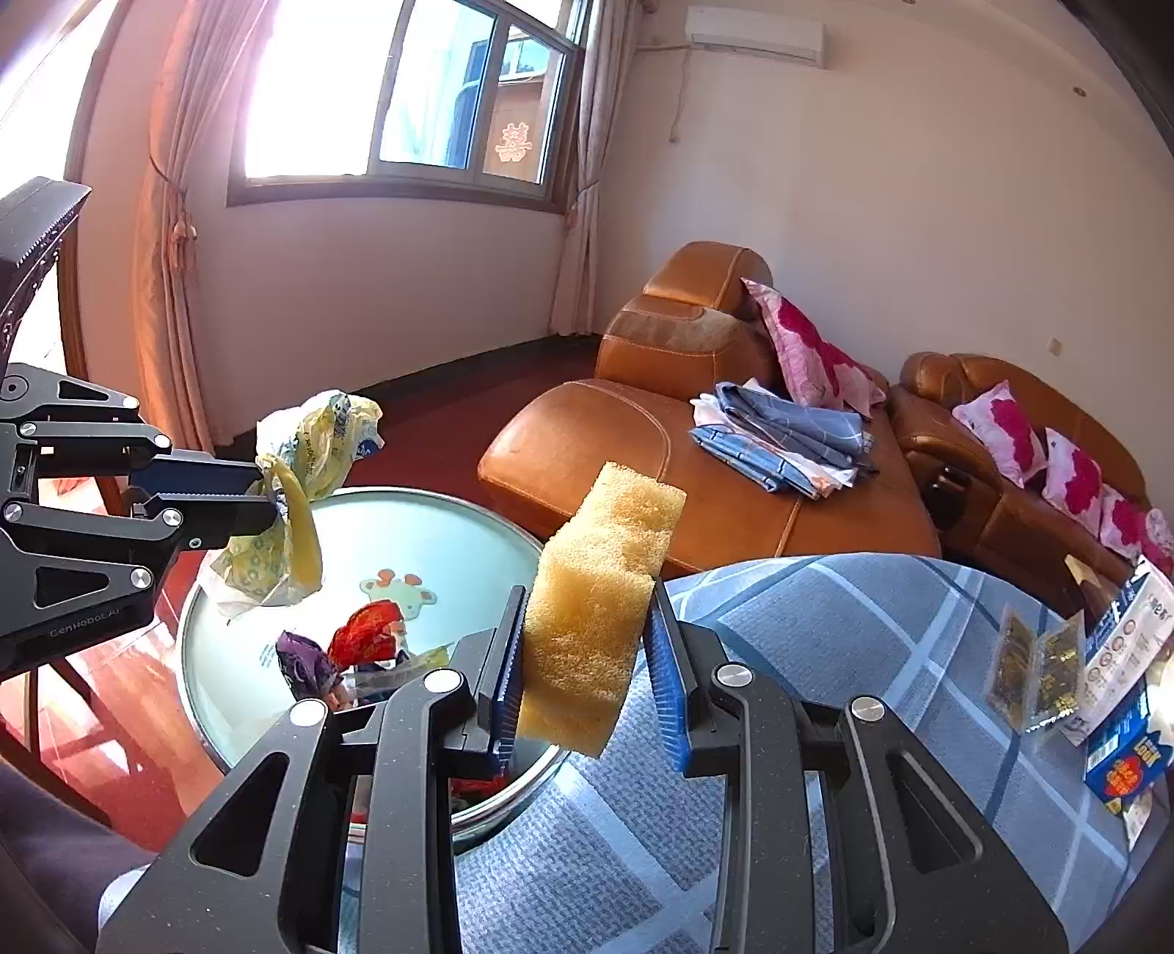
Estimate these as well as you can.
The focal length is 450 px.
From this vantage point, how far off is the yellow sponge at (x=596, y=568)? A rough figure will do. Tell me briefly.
Looks like 0.11 meters.

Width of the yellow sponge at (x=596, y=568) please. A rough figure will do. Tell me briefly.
Close to 0.03 meters.

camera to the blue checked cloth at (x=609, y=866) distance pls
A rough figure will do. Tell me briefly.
0.11 meters, roughly.

